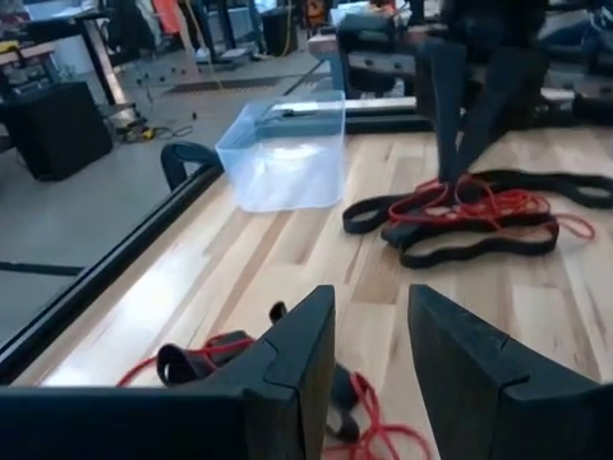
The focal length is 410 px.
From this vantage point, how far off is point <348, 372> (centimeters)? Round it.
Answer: 26cm
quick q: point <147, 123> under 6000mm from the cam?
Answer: yes
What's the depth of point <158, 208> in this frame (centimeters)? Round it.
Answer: 49cm
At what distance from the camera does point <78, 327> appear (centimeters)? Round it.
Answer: 36cm
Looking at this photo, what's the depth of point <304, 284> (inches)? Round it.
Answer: 14in
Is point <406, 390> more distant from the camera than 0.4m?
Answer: no
